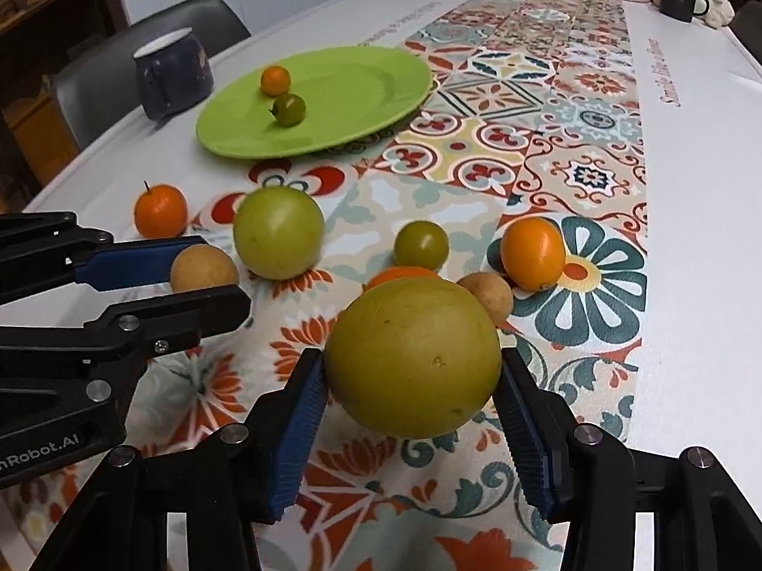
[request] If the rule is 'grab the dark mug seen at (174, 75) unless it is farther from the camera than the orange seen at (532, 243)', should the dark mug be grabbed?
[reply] no
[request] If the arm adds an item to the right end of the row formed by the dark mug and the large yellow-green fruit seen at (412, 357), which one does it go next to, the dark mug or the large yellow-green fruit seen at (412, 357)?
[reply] the large yellow-green fruit
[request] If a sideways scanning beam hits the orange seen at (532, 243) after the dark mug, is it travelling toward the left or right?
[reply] right
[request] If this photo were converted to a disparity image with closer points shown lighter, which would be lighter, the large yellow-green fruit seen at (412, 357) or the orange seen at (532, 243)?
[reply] the large yellow-green fruit
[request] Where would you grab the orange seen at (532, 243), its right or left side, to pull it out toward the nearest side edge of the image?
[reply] right
